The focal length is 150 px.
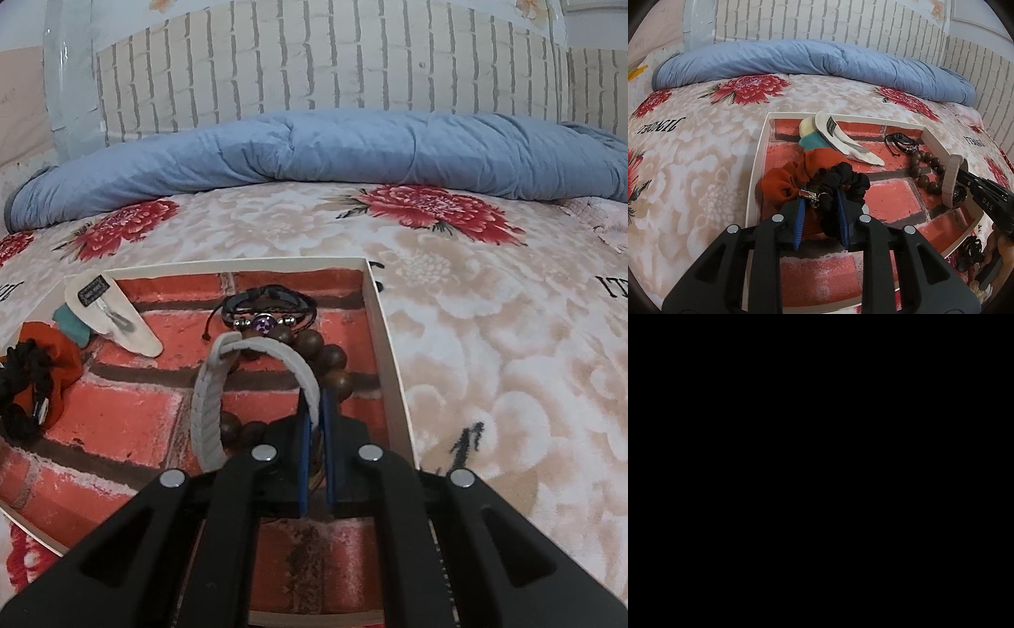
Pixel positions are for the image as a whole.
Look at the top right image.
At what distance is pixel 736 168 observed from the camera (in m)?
0.167

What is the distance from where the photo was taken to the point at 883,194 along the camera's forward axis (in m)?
0.172

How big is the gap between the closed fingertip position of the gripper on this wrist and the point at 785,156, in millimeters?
88

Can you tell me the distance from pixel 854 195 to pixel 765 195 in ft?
0.246

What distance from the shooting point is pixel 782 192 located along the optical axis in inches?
4.61

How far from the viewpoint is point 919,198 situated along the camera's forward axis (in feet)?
0.566

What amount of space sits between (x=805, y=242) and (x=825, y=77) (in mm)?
552

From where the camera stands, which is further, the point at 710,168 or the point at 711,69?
the point at 711,69

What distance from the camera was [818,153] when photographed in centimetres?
13.0

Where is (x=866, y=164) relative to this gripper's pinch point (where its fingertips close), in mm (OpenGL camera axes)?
(65, 19, -76)

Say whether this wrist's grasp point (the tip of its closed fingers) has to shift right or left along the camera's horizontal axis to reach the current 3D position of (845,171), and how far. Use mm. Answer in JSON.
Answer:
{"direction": "right", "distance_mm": 21}

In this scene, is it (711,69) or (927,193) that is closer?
(927,193)

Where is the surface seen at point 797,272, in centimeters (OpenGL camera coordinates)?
(-2.0, -10.2, -9.8)

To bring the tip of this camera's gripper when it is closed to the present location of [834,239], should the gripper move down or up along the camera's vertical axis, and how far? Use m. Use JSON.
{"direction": "down", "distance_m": 0.048}

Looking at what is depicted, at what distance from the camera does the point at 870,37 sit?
75.2 centimetres

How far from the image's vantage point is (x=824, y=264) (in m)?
0.107

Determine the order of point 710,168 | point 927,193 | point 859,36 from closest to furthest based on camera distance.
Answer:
1. point 710,168
2. point 927,193
3. point 859,36

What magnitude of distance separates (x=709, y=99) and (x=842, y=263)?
479 mm

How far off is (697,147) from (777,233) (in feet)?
0.723

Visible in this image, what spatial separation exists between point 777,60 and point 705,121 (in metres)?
0.372

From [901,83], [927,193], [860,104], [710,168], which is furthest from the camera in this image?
[901,83]

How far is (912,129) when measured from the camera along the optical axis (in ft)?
0.920

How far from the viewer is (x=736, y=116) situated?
0.845ft

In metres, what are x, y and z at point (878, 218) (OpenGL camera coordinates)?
(0.065, -0.073, -0.147)

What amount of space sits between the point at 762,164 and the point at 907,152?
0.235 m

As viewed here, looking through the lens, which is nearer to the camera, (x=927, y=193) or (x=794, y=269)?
(x=794, y=269)

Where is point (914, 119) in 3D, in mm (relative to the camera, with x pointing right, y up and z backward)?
(271, 98, -362)
